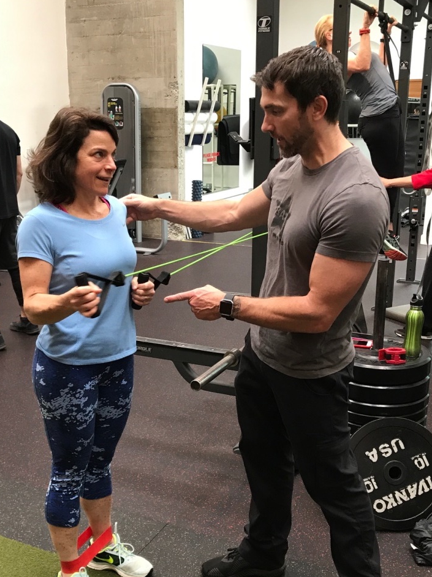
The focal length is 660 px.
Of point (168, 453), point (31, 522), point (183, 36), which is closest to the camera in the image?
point (31, 522)

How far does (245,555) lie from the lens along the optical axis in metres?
2.11

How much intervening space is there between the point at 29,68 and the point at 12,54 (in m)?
0.28

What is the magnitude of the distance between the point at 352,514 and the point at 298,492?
3.08ft

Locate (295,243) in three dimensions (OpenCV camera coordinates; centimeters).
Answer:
(19, -11, 164)

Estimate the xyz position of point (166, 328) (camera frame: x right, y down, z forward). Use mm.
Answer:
(-361, 291, 4788)

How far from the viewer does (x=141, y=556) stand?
2196 mm

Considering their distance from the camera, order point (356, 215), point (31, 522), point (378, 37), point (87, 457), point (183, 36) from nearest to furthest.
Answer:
1. point (356, 215)
2. point (87, 457)
3. point (31, 522)
4. point (183, 36)
5. point (378, 37)

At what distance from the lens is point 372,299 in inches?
219

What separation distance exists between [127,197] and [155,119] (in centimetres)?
597

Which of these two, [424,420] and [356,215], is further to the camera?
[424,420]

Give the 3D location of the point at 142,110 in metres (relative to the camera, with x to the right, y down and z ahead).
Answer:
(-0.87, -2.10, 7.95)

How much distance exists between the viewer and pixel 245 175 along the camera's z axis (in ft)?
37.3

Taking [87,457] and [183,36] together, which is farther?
[183,36]

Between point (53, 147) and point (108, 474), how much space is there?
3.25ft

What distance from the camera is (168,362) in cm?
415

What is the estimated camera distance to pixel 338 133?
1.65 metres

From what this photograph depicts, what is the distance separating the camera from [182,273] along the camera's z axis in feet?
21.6

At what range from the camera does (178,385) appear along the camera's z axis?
3.75 meters

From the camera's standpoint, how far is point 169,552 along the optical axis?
2253 millimetres

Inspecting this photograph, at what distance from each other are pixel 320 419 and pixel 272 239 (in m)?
0.49

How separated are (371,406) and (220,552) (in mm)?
874

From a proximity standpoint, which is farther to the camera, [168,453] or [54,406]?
[168,453]
